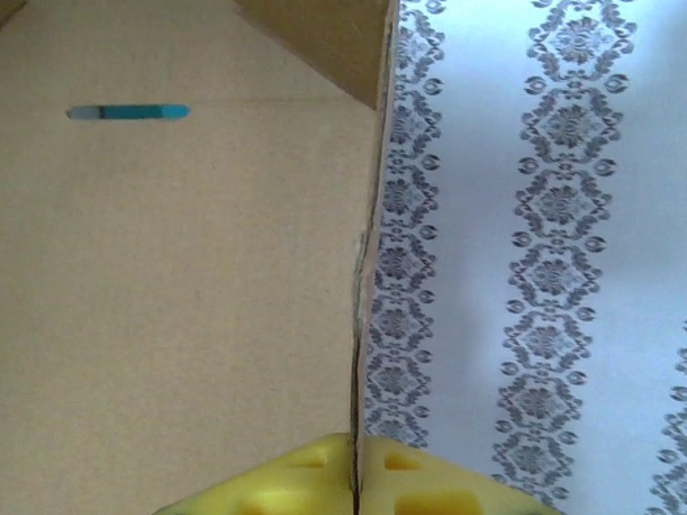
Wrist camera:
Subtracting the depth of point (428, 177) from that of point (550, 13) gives -6 centimetres.
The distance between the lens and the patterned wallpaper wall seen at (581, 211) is 40 centimetres.
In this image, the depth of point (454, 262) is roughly 45 centimetres.
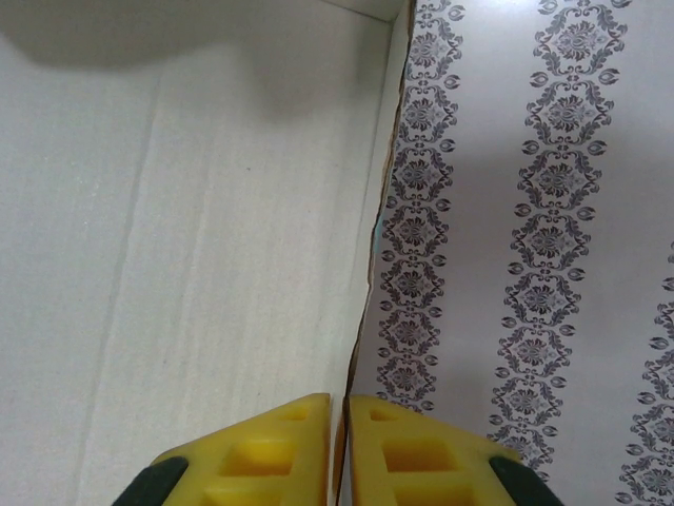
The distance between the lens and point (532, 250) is 41 centimetres.
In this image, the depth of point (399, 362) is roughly 49 centimetres.
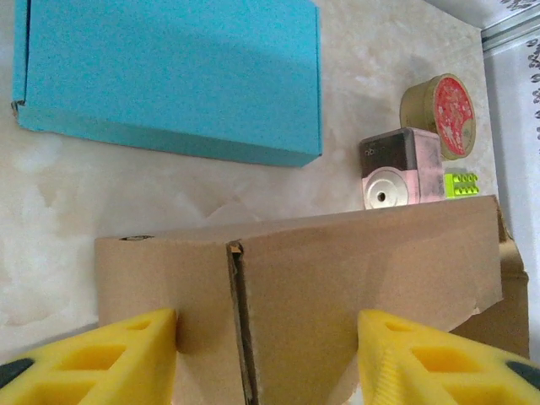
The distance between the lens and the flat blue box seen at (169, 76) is 20 centimetres.
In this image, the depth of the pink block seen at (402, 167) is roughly 29 centimetres.
